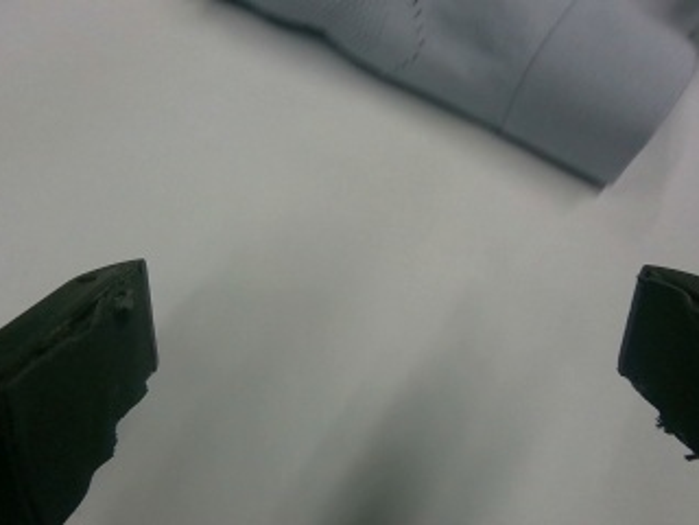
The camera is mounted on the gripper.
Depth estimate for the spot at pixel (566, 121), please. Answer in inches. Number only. 7.8
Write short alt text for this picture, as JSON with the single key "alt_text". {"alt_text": "Two dark gripper fingers over a pale surface, with a piece of grey-blue fabric at the top."}
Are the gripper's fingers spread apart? Yes, there is a wide gap between the two fingers.
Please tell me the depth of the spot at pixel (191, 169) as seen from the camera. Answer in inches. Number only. 8.2
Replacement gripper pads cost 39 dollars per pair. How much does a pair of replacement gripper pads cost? A pair of replacement gripper pads costs 39 dollars.
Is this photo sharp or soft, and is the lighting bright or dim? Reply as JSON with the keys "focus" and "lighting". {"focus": "soft", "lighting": "dim"}
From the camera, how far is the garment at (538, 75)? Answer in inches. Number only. 7.9
